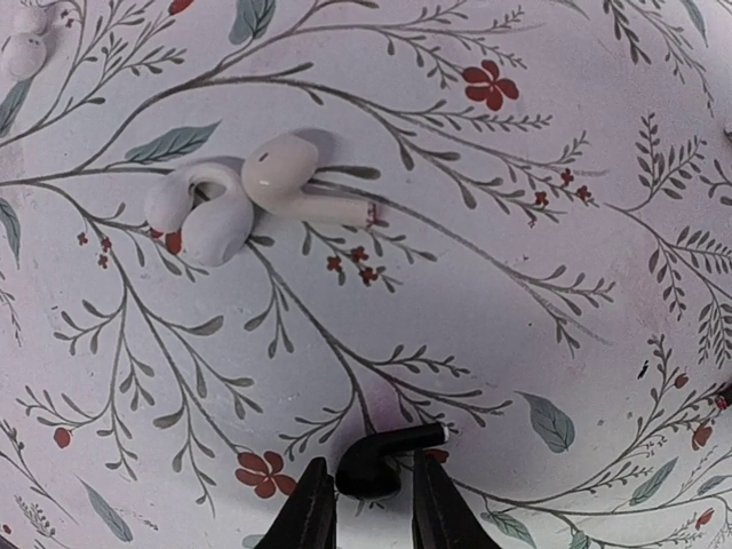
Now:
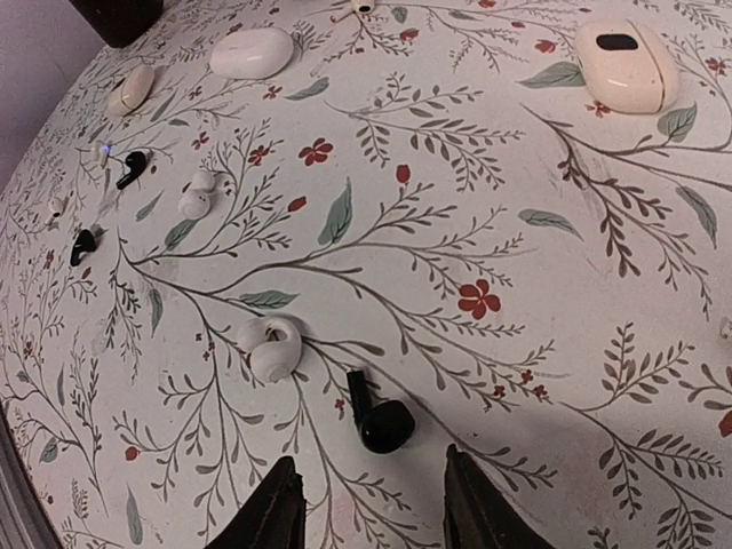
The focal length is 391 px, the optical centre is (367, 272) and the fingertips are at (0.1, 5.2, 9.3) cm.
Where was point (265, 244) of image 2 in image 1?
[145, 68]
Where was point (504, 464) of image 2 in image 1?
[563, 287]
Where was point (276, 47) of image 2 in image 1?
out of view
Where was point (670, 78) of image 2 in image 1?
out of view
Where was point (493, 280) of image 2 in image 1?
[502, 61]
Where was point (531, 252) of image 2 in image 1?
[537, 27]
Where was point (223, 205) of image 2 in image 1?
[67, 42]
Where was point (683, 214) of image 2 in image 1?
[674, 7]
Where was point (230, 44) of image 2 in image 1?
out of view
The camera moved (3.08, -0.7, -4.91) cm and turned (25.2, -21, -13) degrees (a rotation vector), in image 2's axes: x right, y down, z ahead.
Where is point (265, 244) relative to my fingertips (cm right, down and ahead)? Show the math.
In image 1: (145, 68)
Lens distortion: too large to triangulate
Depth ≈ 16.9 cm
Right of the camera = (x − centre x) × depth / focal length = (265 − 367) × 16.9 / 391 = -4.4 cm
Down from the camera = (y − centre y) × depth / focal length = (244 − 272) × 16.9 / 391 = -1.2 cm
From the fingertips = (right, down, depth) − fingertips = (-4.4, -1.2, 16.9) − (0.1, 5.2, 9.3) = (-4.5, -6.4, 7.6) cm
Between the fingers? no
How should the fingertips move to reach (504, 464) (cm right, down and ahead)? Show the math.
In image 1: (563, 287)
Lens distortion: large, but it mostly cancels out here
Without the rotation = (563, 287) rotated by (-25.2, 21, 13) degrees = (826, 616)
Shift in x = 826 − 504 = 322 px
Pixels from centre = 826 − 367 = 459 px
Depth = (focal length × move right − pixels from centre × move ahead) / shift = (391 × 3.08 − 459 × (-4.91)) / 322 = (1204.28 − (-2253.69)) / 322 = 3457.97 / 322 = 10.7 cm
Right of the camera ≈ 4.3 cm
Down from the camera ≈ 6.0 cm
From the fingertips = (right, down, depth) − fingertips = (4.3, 6.0, 10.7) − (0.1, 5.2, 9.3) = (4.2, 0.8, 1.4) cm
Between the fingers? maybe
